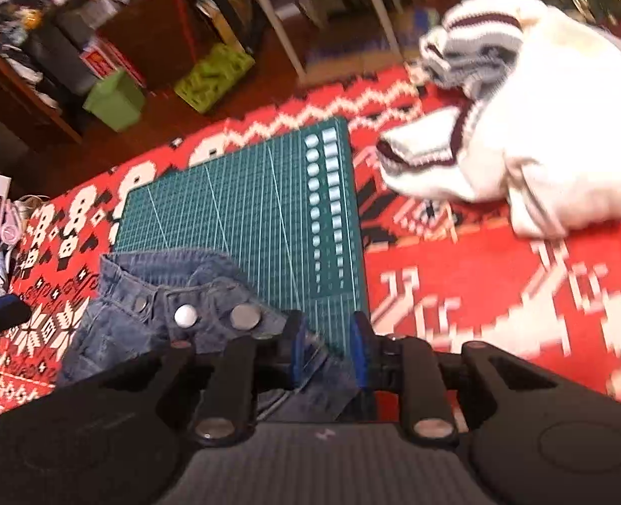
Relative to the camera, point (191, 43) sits at a depth of 136 centimeters.
The distance between the lens and the jeans @ (148, 310) is 33 centimeters.
Point (595, 365) has a depth from the camera of 18 centimeters.
Point (369, 126) sits 34 centimeters from the camera.
Point (43, 390) lies at roughly 37 centimeters from the camera.
The distance from the camera to point (271, 54) minus the distance to point (160, 234) comes out to 97 centimeters.
